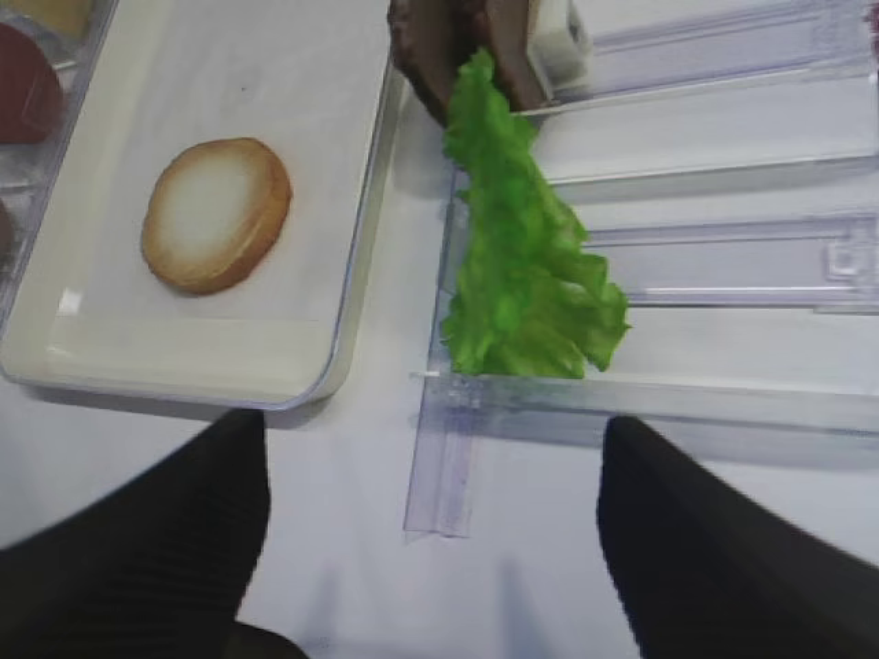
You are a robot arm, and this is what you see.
left or right the green lettuce leaf at (514, 302) ... right
